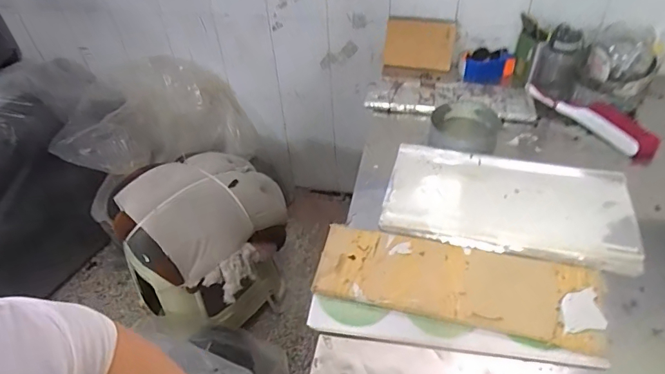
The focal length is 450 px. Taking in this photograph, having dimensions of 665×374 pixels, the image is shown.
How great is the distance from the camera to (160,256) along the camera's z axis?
1.166 metres

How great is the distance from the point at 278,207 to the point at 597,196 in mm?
801

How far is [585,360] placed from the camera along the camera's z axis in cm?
74.3

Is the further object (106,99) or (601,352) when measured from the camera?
(106,99)

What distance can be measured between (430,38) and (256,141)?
713 mm

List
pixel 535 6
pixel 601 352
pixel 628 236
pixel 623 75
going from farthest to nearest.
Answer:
pixel 535 6, pixel 623 75, pixel 628 236, pixel 601 352

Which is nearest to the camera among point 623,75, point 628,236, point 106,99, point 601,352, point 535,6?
point 601,352

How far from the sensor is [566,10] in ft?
4.348

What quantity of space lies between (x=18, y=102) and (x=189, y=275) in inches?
37.43

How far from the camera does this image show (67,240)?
1705 mm

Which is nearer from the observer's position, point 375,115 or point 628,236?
point 628,236

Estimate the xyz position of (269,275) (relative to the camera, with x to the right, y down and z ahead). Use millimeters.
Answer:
(-208, 291, 1481)

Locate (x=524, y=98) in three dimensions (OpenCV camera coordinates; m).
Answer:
(0.539, -0.247, 1.259)

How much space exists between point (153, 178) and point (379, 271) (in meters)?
0.775

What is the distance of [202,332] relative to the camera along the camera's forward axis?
1.297 m

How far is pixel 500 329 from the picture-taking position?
0.770 m

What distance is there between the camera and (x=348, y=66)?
5.112 feet

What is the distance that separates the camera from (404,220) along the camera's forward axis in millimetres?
964

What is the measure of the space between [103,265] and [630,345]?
1.746 m

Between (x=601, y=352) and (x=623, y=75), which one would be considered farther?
(x=623, y=75)

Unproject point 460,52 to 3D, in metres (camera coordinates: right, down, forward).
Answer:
(0.412, -0.433, 1.443)

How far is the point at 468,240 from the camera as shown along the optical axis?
92.2cm

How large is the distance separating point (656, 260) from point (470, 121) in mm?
530
